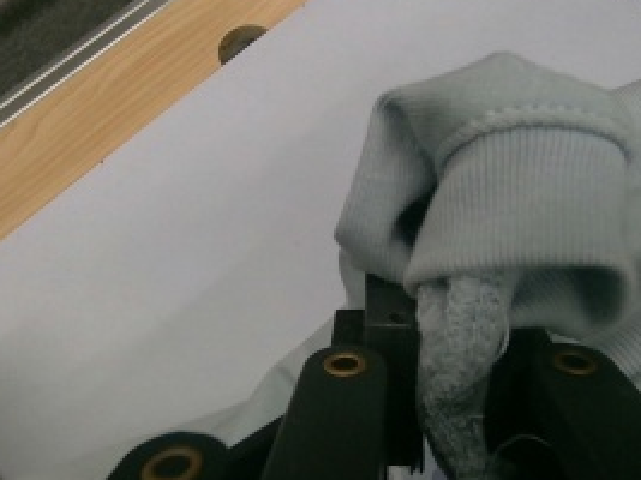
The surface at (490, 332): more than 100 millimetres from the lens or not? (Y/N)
N
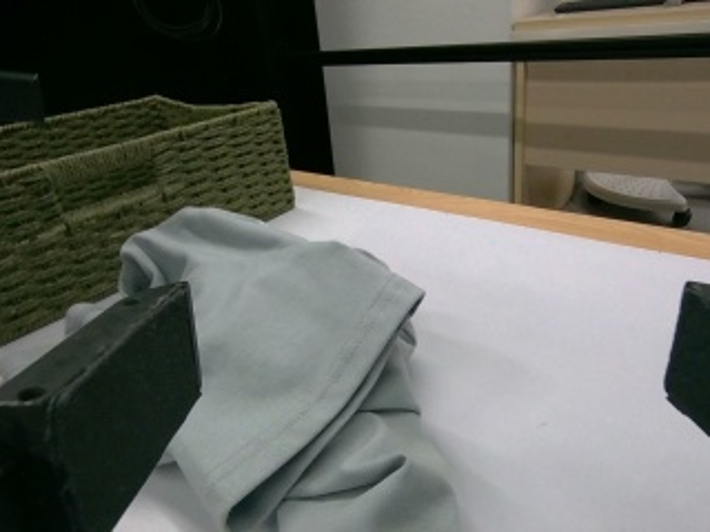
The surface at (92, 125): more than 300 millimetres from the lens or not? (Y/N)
Y
